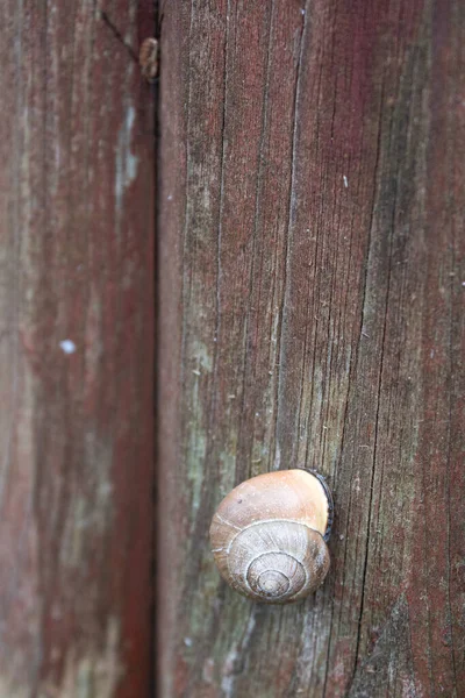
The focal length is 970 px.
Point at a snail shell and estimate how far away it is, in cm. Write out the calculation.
Position in the image: (274, 535)
Opposite edges: (250, 598), (299, 469)
Size in the image = √((299 − 250)² + (598 − 469)²) = 138 px
Actual size ≈ 2.2 cm
Depth = focal length × actual size ÷ size in the image = 970 × 2.2 ÷ 138 = 15.5 cm
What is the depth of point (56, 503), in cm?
18.5
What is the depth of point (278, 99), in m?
0.147
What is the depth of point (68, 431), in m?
0.183
